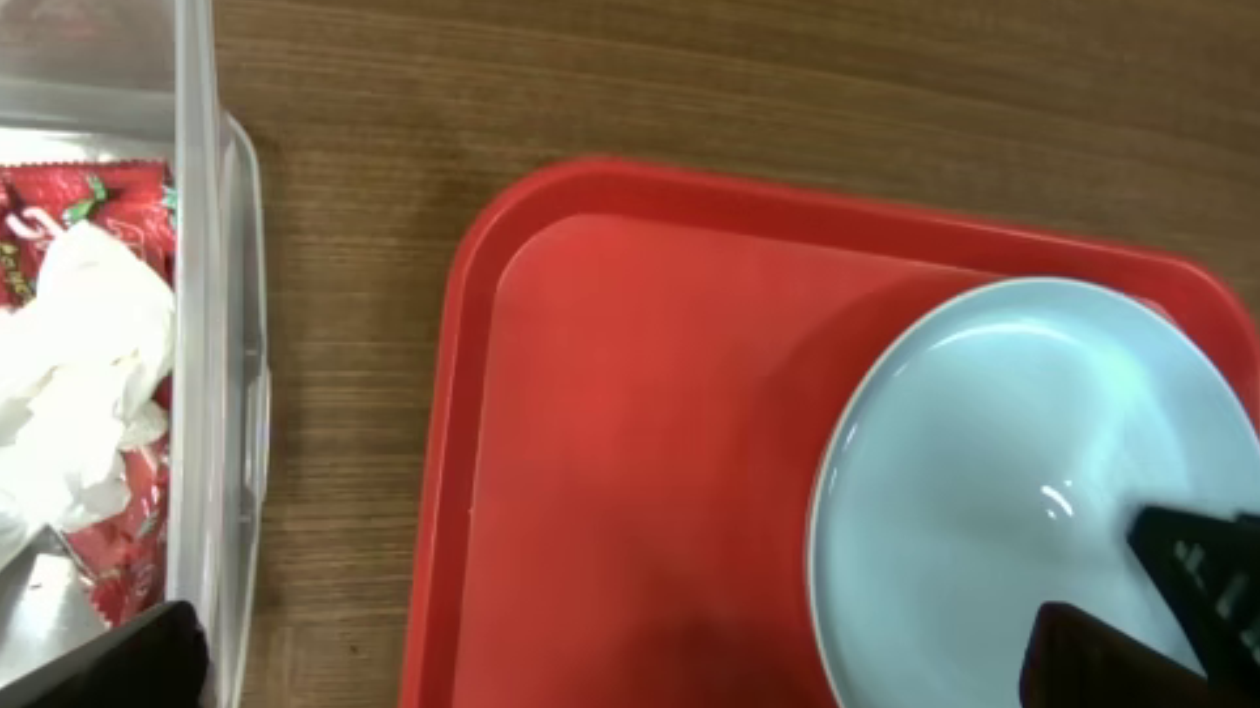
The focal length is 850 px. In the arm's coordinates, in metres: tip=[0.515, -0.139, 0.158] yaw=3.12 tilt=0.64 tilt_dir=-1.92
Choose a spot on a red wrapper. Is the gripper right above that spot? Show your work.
Red wrapper: at (50, 215)
Going straight down, the gripper lands at: (490, 534)
Error right in the image ≈ -0.116 m
Error up in the image ≈ 0.082 m
Image right, in the arm's axes = (cos(yaw), sin(yaw)) = (cos(3.12), sin(3.12)) = (-1.000, 0.022)
Image up, in the arm's axes = (-sin(yaw), cos(yaw)) = (-0.022, -1.000)
Move = error right * image right + error up * image up = -0.116 * (-1.000, 0.022) + 0.082 * (-0.022, -1.000) = (0.114, -0.085) m
Target = tip + move = (0.515, -0.139) + (0.114, -0.085) = (0.629, -0.224) m
Length of the move = sqrt(0.114^2 + (-0.085)^2) = 0.142 m
Lined up (within 0.02 m)? 0.142 >= 0.02, so no
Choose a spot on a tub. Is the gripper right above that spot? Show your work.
Tub: at (218, 346)
Going straight down, the gripper lands at: (490, 534)
Error right in the image ≈ -0.058 m
Error up in the image ≈ 0.041 m
Image right, in the arm's axes = (cos(yaw), sin(yaw)) = (cos(3.12), sin(3.12)) = (-1.000, 0.022)
Image up, in the arm's axes = (-sin(yaw), cos(yaw)) = (-0.022, -1.000)
Move = error right * image right + error up * image up = -0.058 * (-1.000, 0.022) + 0.041 * (-0.022, -1.000) = (0.057, -0.042) m
Target = tip + move = (0.515, -0.139) + (0.057, -0.042) = (0.572, -0.181) m
Length of the move = sqrt(0.057^2 + (-0.042)^2) = 0.071 m
Lined up (within 0.02 m)? 0.071 >= 0.02, so no
